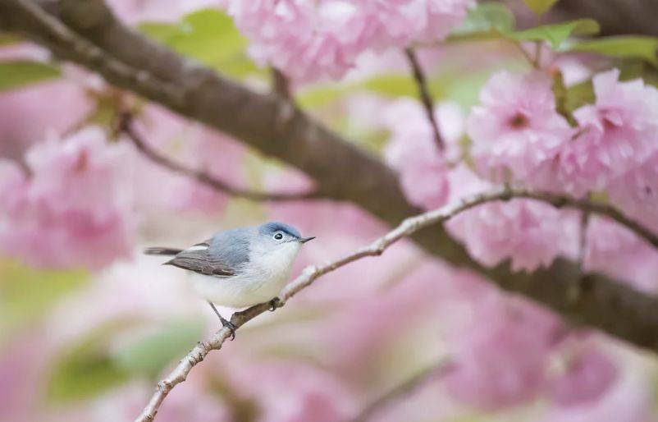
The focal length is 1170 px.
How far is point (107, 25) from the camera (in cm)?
74.6
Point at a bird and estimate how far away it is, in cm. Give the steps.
Location: (239, 265)
Edges: (146, 254), (313, 237)
Span in pixels = sqrt((313 - 146)^2 + (254 - 237)^2) = 168 px
True span: about 8.6 cm
Distance = focal length * true span / span in pixels = 1170 * 8.6 / 168 = 59.9 cm
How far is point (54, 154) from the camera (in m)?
0.777
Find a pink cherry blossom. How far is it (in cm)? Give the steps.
Location: (515, 232)
Edges: (448, 229), (576, 236)
Span in pixels = sqrt((576 - 448)^2 + (236 - 229)^2) = 128 px
True span: about 7.4 cm
Distance = focal length * true span / span in pixels = 1170 * 7.4 / 128 = 67.6 cm
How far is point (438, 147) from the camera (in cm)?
75.6
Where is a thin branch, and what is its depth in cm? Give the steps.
Location: (200, 173)
Edges: (118, 129), (317, 198)
Span in pixels = sqrt((317 - 118)^2 + (198 - 129)^2) = 211 px
True span: about 15.0 cm
Distance = focal length * true span / span in pixels = 1170 * 15.0 / 211 = 83.2 cm
